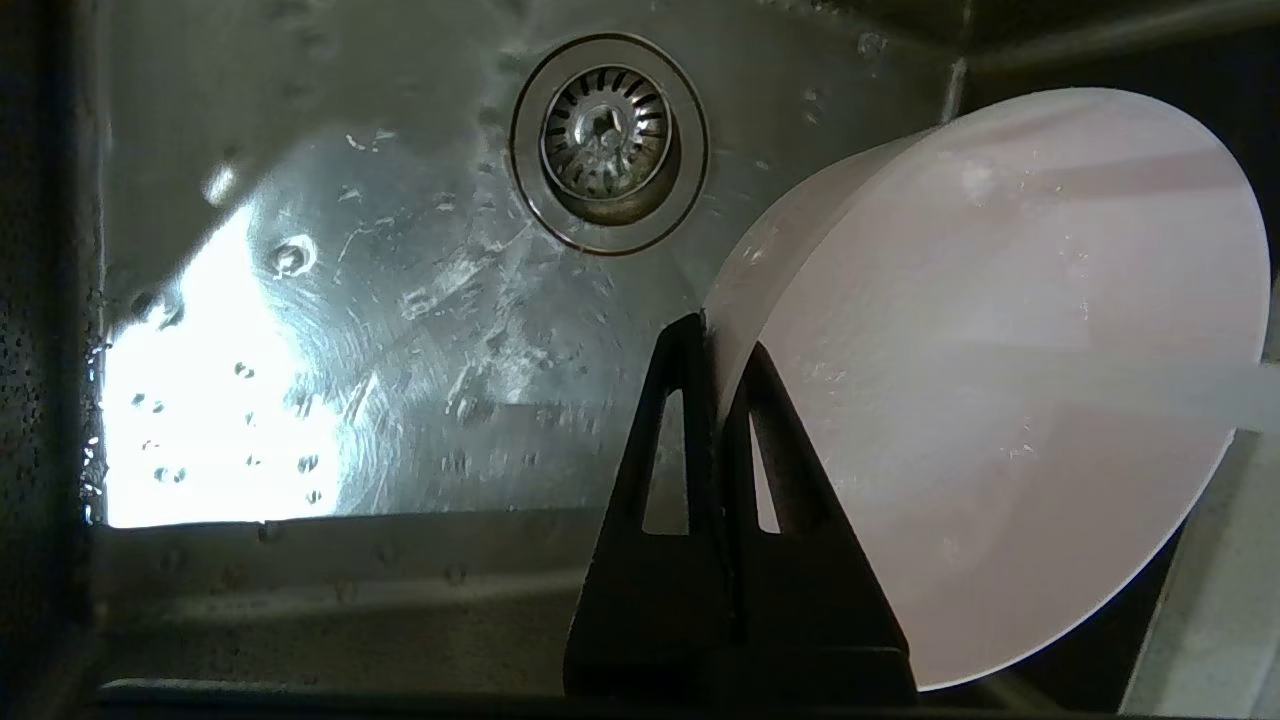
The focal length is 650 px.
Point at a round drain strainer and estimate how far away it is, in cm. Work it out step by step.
Location: (606, 128)
Opposite edges: (511, 145), (705, 145)
Size in pixels = 705 − 511 = 194 px
Physical size ≈ 11.6 cm
Distance from the camera = focal length × physical size / size in pixels = 650 × 11.6 / 194 = 38.9 cm
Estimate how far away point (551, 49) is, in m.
0.342
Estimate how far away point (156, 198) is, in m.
0.293
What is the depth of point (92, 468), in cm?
30.5
